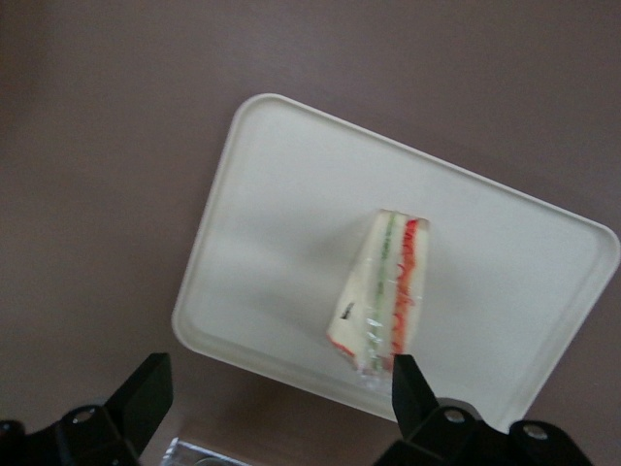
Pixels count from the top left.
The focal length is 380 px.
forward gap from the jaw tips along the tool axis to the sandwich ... 15.2 cm
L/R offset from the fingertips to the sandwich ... 7.2 cm right
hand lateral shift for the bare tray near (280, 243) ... 1.8 cm left
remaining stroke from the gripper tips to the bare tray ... 20.7 cm
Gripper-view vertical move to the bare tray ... up
